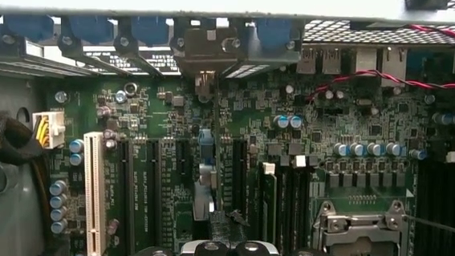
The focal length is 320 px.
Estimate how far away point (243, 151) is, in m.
0.224
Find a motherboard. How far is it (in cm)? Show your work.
Pixel: (306, 150)
Edge pixels: (51, 159), (418, 166)
Size in pixels = sqrt((418 - 51)^2 + (166 - 159)^2) = 367 px
True size ≈ 27.3 cm
Distance from the camera = focal length * true size / size in pixels = 320 * 27.3 / 367 = 23.8 cm
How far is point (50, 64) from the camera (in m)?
0.143
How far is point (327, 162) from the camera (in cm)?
23.5
